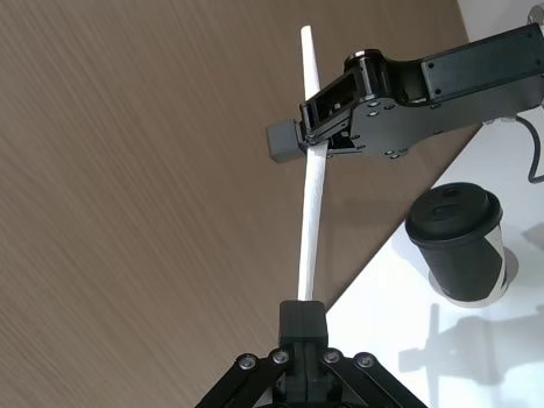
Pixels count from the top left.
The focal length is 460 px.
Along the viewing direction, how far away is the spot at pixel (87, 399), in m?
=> 0.379 meters or so.
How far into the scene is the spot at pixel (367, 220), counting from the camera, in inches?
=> Depth: 23.7 inches.
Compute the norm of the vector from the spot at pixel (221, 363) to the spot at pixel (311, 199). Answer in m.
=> Roughly 0.280 meters in a straight line.
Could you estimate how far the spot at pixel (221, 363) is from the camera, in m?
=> Approximately 0.461 meters.
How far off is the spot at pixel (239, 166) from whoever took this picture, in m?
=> It's roughly 0.472 meters from the lens.
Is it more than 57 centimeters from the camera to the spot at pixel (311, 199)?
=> no
